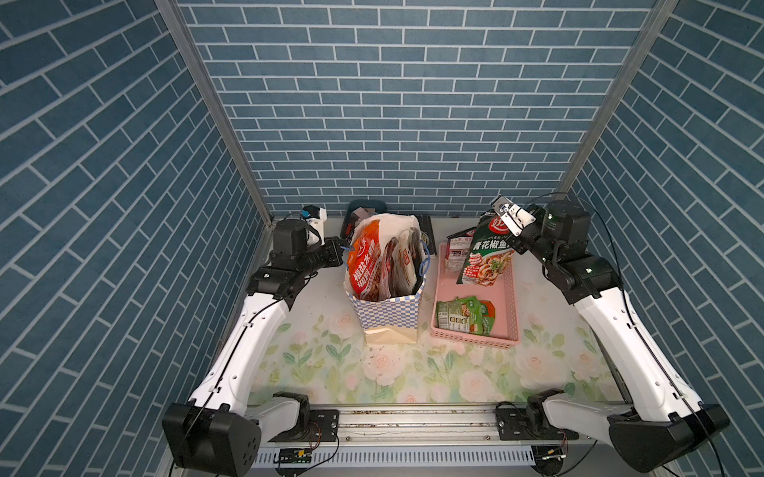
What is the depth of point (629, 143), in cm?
84.2
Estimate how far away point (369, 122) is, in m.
0.957
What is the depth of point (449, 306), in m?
0.950
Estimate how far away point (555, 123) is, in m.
0.963
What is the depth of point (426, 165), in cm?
108.8
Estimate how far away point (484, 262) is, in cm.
80.2
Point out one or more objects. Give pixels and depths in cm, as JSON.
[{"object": "green small sachet", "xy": [472, 315], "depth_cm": 90.6}]
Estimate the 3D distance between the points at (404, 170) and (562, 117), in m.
0.547
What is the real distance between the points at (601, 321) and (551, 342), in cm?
51.5
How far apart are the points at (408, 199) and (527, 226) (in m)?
0.659
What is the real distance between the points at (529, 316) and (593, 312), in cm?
53.4
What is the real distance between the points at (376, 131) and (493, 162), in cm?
44.1
